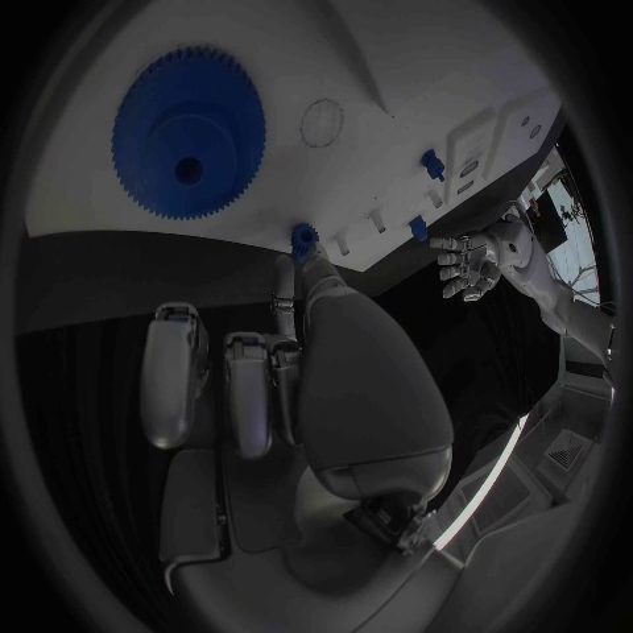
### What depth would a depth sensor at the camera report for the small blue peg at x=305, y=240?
13.8 cm

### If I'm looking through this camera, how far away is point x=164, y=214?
6.0 cm

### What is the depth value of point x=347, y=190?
12.1 cm

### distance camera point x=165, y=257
9.9 cm

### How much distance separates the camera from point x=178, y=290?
14.0 cm

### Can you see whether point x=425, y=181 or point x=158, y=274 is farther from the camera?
point x=425, y=181

